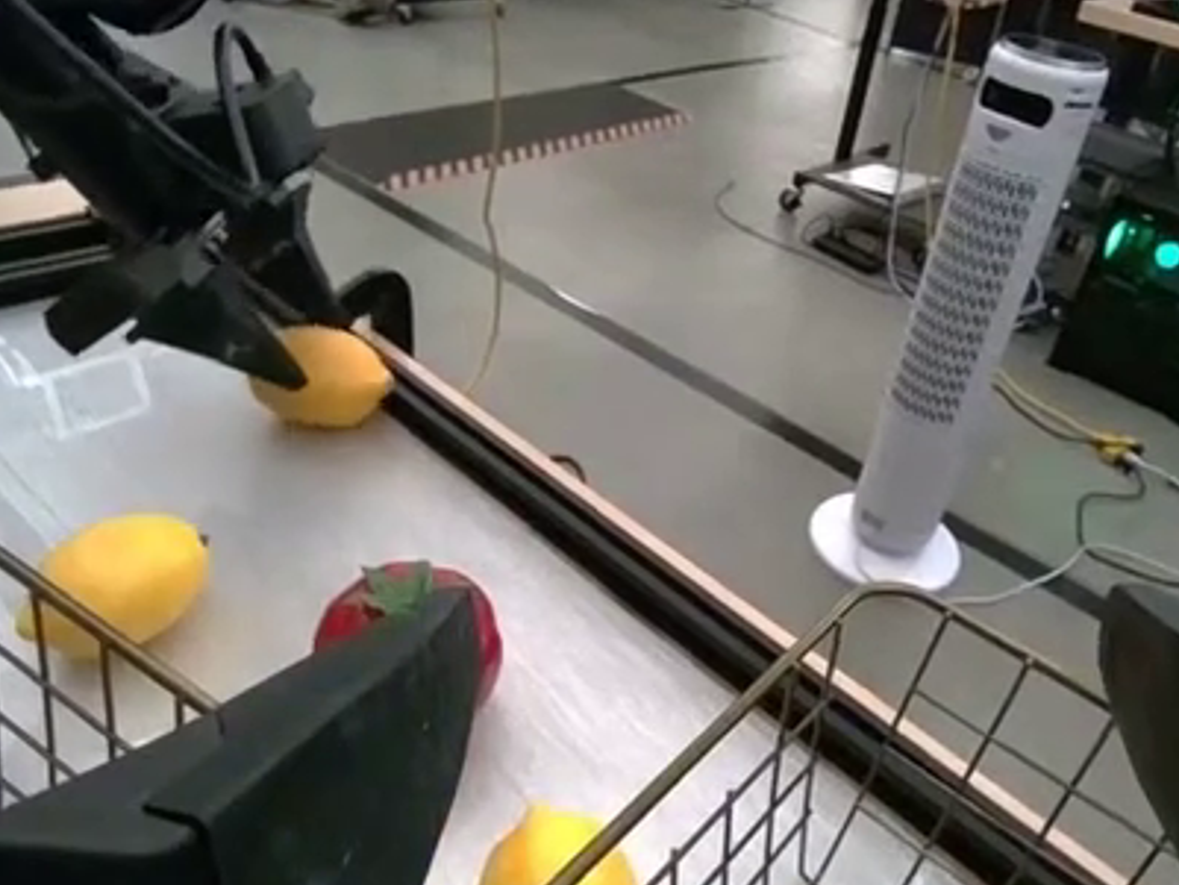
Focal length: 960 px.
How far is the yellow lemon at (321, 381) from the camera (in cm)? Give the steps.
True span ~ 5.9 cm
Opposite edges: (296, 425), (350, 333)
Span in pixels = sqrt((350 - 296)**2 + (425 - 333)**2) = 107 px
Depth = focal length * true span / span in pixels = 960 * 5.9 / 107 = 52.9 cm
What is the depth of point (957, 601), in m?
1.785
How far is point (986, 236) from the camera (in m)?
1.443
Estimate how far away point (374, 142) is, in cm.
314.5
